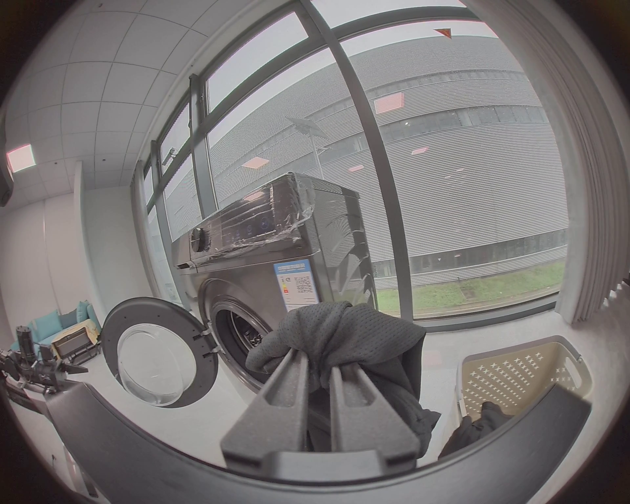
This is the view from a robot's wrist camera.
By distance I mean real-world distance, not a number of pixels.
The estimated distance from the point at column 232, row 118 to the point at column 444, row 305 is 86 inches.
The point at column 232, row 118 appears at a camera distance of 47 inches.
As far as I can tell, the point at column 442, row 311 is 33 inches from the camera.
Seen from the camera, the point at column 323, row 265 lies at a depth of 10 inches.
